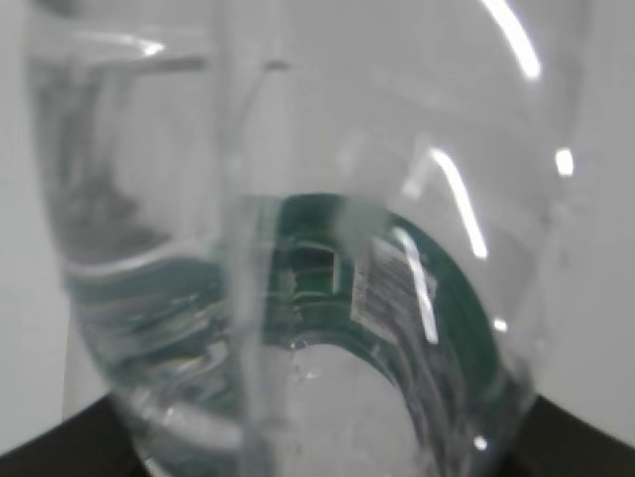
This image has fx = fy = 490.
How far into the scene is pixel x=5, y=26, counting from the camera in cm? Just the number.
35.2
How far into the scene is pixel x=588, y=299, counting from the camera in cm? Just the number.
28.2
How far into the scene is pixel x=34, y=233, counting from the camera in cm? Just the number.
36.4
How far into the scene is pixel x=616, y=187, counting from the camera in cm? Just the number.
28.7
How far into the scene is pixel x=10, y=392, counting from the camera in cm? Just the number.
34.3
